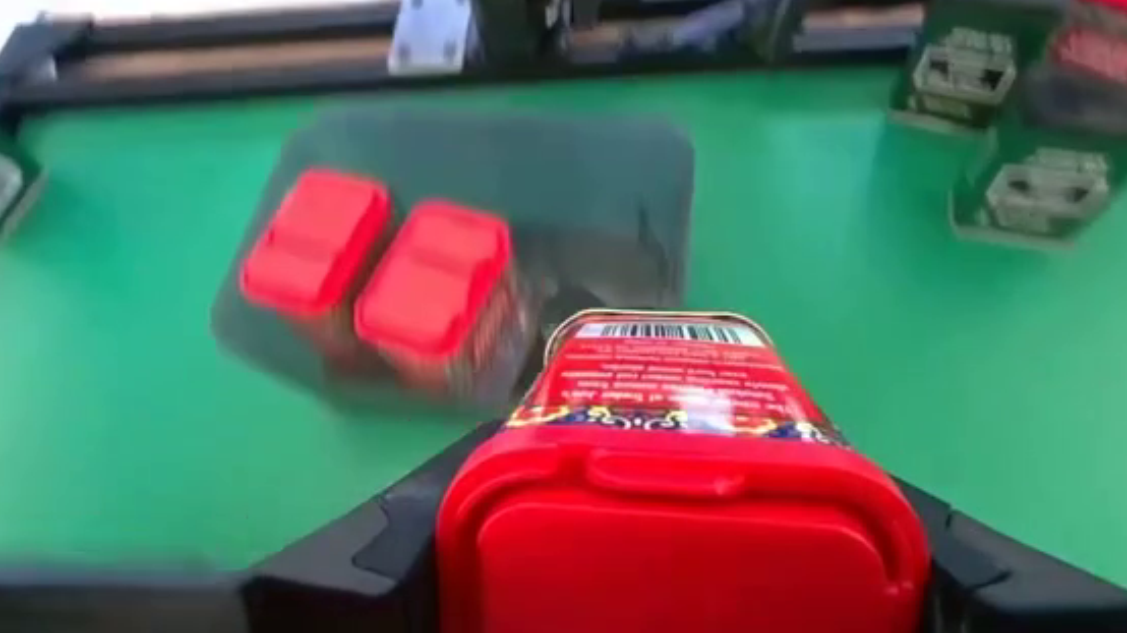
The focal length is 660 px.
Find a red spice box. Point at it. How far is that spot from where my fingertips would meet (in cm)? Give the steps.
Where the fingertips would meet: at (640, 454), depth ≈ 11.0 cm
Red spice box: at (680, 499), depth ≈ 6.2 cm
Ahead = object depth − fingertip depth = 6.2 − 11.0 = -4.8 cm
Right of the fingertips ≈ -0.1 cm
Down from the fingertips ≈ -0.4 cm
Straight-line distance = √(ahead² + right² + down²) = √((-4.8)² + (-0.1)² + (-0.4)²) = 4.8 cm
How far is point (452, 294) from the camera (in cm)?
25.7
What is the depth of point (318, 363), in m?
0.285
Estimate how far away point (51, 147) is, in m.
0.444
